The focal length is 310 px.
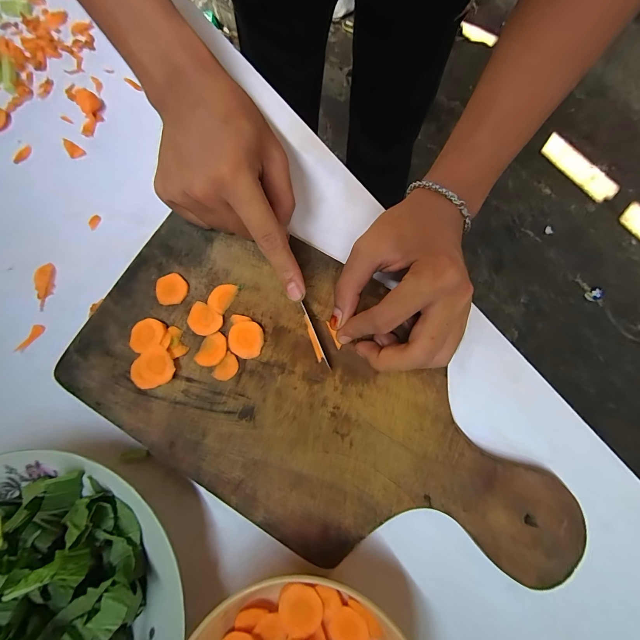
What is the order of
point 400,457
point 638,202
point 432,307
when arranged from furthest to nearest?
point 638,202 > point 400,457 > point 432,307

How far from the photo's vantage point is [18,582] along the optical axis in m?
0.17

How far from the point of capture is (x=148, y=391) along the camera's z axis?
0.761ft

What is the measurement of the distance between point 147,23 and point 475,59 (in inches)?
65.51

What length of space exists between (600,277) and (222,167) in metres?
1.30

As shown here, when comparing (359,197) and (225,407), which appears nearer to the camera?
(225,407)

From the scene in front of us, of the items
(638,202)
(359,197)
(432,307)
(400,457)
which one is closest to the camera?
(432,307)

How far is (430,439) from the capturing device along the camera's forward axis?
22.2 centimetres

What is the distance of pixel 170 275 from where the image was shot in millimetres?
248

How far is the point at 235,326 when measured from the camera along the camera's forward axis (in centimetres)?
23.7

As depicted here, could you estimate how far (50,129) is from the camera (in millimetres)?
304

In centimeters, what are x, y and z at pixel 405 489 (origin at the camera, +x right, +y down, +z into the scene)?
(5.9, 11.8, 21.6)

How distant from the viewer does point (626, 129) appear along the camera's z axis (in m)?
1.15

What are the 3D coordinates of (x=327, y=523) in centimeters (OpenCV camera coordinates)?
(0.5, 14.0, 21.2)

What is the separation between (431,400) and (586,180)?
53.91 inches

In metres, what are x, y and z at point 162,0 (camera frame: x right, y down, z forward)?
(-0.104, -0.211, 0.205)

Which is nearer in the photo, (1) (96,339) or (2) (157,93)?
(2) (157,93)

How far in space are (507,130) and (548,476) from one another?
0.24m

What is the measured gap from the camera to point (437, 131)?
124.2 cm

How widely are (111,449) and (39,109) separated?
34.1 centimetres

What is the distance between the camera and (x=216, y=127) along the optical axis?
193mm

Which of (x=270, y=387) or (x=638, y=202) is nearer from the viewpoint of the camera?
(x=270, y=387)

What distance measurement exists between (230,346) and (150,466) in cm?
11.0
